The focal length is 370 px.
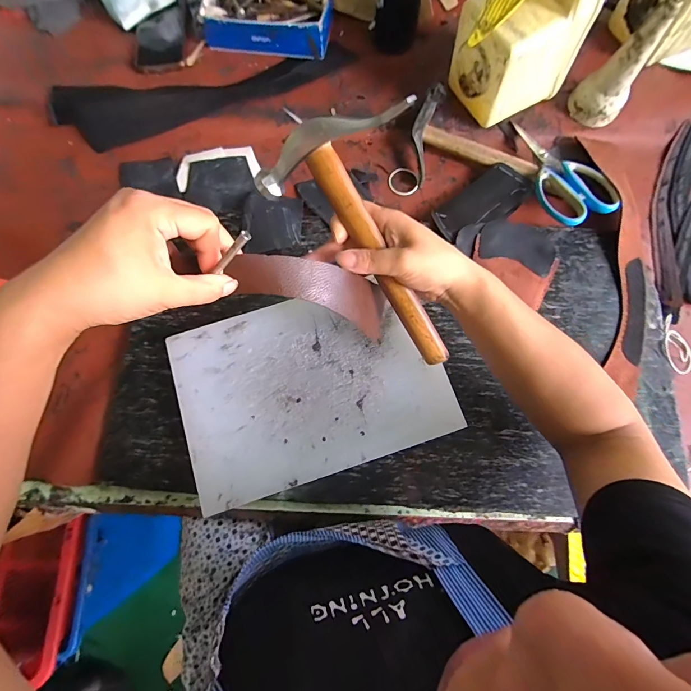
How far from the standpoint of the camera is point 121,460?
0.42 metres

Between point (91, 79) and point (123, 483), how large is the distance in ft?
1.95

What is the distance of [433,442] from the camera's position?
42.0cm

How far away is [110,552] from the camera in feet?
2.31

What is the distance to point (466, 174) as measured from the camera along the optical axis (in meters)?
0.52

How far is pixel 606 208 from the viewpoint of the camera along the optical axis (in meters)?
0.47

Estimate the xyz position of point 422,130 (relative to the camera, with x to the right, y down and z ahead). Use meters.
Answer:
(0.108, -0.302, 0.513)

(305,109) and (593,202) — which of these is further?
(305,109)

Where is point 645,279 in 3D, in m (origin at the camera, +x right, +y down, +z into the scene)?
(0.388, -0.086, 0.472)

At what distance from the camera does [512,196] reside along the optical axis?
0.50m

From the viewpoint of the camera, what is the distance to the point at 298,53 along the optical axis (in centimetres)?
55.6

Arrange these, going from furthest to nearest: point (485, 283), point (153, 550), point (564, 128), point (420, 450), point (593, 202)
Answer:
point (153, 550) → point (564, 128) → point (593, 202) → point (420, 450) → point (485, 283)

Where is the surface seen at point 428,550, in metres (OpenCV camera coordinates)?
(0.068, 0.167, 0.297)

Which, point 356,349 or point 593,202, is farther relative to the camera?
point 593,202

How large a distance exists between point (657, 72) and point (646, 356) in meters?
0.44

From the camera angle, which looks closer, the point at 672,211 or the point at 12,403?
the point at 12,403

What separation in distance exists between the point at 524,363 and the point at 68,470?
50.9 cm

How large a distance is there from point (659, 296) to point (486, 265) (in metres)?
0.22

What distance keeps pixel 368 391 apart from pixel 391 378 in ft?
0.10

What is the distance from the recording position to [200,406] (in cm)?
40.3

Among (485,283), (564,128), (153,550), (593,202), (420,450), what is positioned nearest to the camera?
(485,283)

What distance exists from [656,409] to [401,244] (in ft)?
1.22

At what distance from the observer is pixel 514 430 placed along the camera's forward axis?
42.0 cm
